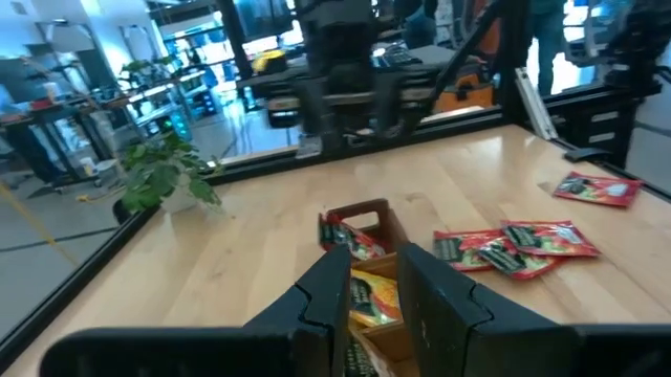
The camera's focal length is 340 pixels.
Of the point at [200, 324] and the point at [187, 16], the one farther from the camera is the point at [187, 16].
Of the point at [377, 29] and the point at [403, 336], the one farther from the camera is the point at [377, 29].
Of the point at [460, 141] and the point at [22, 24], the one farther from the camera is the point at [22, 24].
Seen from the camera, the point at [622, 95] lies at a depth of 64.2 cm.
